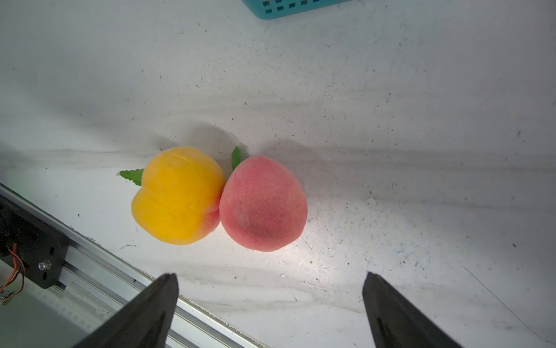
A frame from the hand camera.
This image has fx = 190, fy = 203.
Query: Is the peach seen at column 263, row 201 at a distance of less than 9 cm from the tips of the gripper fingers?
Result: Yes.
